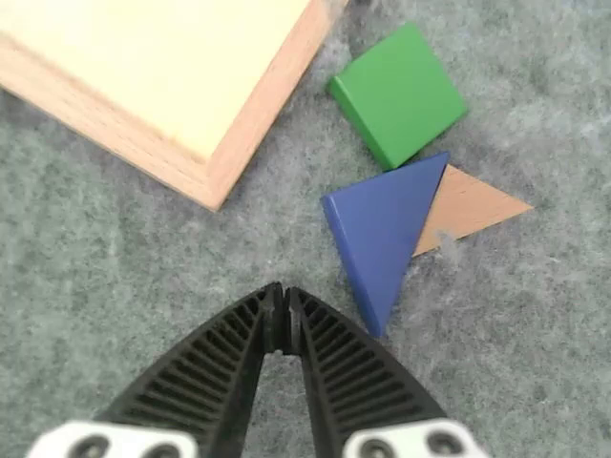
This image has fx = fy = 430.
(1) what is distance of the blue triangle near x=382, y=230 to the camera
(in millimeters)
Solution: 138
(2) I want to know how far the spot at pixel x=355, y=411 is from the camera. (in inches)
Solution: 3.2
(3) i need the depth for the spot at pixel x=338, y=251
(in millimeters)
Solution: 144
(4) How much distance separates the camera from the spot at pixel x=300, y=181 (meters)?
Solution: 0.142
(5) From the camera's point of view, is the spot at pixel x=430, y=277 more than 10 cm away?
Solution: yes
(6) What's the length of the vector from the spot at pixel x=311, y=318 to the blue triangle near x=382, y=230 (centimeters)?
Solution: 4.0
